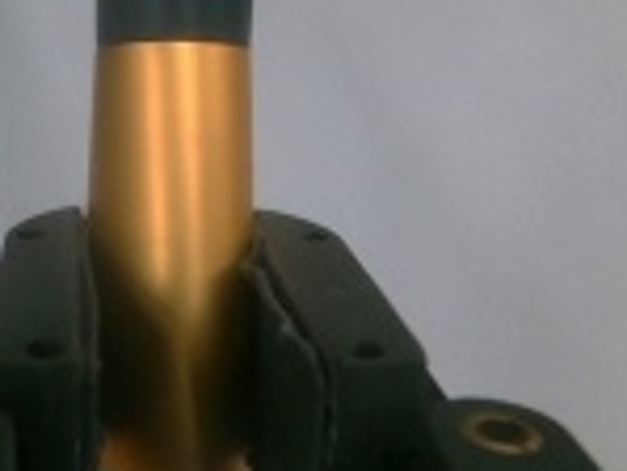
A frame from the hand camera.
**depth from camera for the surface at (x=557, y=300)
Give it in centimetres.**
Looks like 21.0 centimetres.

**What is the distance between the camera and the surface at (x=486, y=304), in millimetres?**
About 208 millimetres from the camera.

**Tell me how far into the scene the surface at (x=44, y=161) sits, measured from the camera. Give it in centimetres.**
Its depth is about 20.1 centimetres.

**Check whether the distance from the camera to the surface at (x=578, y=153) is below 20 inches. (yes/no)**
Yes

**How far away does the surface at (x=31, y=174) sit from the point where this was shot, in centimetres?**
Around 20.0 centimetres.

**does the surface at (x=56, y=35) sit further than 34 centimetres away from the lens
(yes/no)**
No

